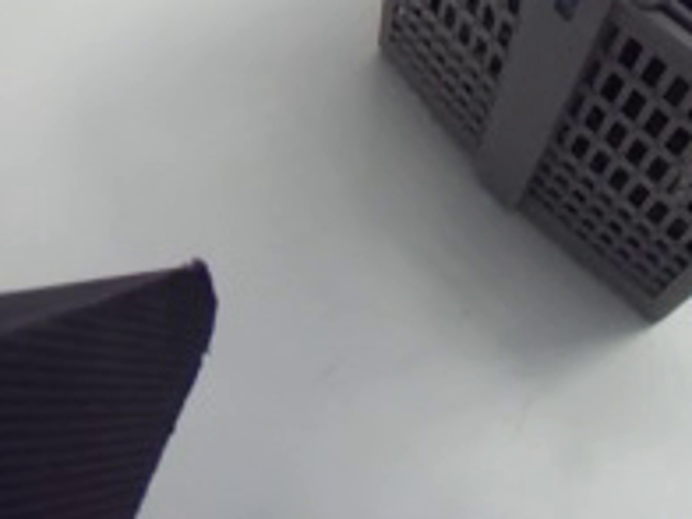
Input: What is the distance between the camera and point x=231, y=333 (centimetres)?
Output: It's roughly 24.9 cm from the lens.
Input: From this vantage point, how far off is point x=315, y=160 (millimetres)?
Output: Around 271 mm.
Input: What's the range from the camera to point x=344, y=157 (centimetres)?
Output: Close to 27.2 cm.
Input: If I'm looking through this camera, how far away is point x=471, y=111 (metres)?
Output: The depth is 0.250 m.
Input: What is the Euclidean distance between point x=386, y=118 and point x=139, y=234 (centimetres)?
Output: Straight line: 9.5 cm.
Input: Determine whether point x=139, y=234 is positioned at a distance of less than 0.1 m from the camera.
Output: No
